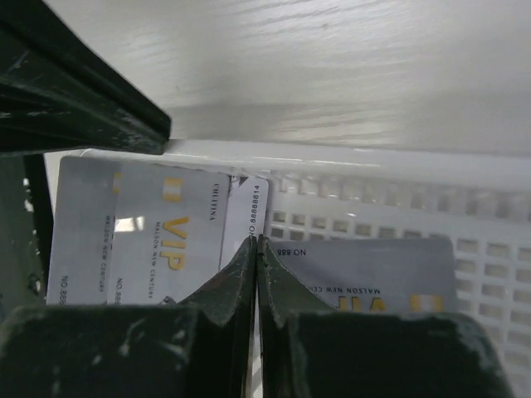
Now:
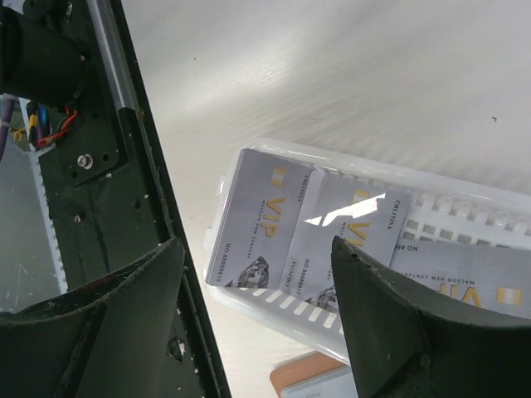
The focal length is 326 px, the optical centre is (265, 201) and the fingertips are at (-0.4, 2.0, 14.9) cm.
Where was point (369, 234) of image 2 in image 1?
[190, 231]
